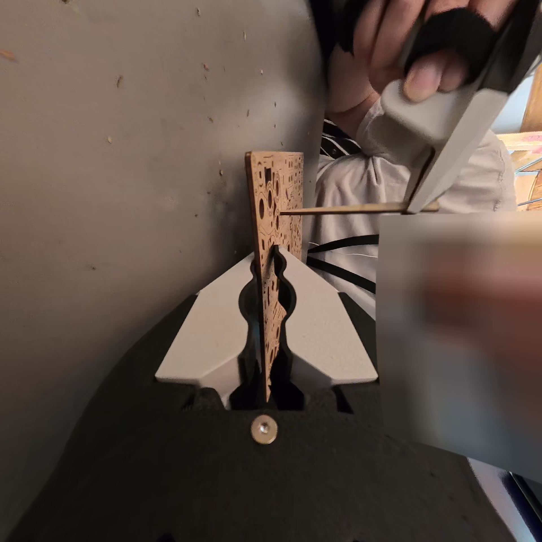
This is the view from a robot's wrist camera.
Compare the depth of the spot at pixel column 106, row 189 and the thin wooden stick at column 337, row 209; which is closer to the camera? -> the spot at pixel column 106, row 189
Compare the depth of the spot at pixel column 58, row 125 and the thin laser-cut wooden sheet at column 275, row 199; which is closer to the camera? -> the spot at pixel column 58, row 125
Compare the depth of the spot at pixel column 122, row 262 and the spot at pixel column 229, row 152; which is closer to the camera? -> the spot at pixel column 122, row 262
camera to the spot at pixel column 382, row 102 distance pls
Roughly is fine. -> 5 inches
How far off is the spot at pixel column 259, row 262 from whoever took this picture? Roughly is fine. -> 5 inches
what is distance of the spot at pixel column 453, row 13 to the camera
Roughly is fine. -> 5 inches
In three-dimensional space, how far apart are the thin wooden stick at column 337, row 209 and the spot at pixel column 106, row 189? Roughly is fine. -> 5 inches
